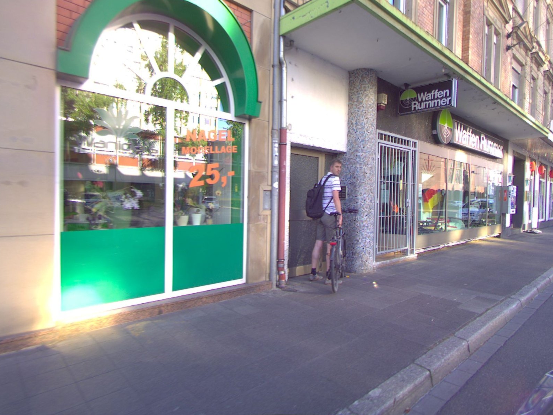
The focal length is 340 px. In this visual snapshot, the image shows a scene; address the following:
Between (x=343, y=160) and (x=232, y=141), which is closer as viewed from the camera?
(x=232, y=141)

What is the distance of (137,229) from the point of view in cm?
386

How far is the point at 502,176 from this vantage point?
42.0 ft

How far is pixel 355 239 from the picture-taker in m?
6.38

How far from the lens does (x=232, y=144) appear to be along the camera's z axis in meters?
5.02

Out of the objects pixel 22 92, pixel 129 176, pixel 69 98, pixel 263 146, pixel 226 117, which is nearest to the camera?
pixel 22 92

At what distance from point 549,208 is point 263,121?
20.7 metres

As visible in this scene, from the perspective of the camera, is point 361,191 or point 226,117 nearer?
point 226,117

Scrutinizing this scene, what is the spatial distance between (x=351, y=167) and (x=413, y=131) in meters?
2.28

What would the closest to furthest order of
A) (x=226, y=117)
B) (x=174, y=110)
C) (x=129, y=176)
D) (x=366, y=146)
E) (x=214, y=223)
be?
(x=174, y=110), (x=226, y=117), (x=214, y=223), (x=366, y=146), (x=129, y=176)

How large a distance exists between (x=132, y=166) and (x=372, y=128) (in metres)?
5.91

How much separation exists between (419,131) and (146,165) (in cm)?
640

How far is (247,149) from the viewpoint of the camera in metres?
4.92

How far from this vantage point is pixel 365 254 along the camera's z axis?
6.36 metres

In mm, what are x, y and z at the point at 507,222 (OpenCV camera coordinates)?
(8774, 540, 12908)

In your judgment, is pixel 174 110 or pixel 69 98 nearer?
pixel 69 98

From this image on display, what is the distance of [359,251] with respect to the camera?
20.9 feet

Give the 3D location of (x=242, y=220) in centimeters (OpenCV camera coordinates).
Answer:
(-49, 18, 498)

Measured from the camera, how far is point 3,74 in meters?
2.92

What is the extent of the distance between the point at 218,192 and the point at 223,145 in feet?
2.85

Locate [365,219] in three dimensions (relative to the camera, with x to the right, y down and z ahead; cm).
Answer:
(165, 20, 636)

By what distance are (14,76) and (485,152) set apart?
12.1 metres

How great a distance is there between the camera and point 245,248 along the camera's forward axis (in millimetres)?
4925
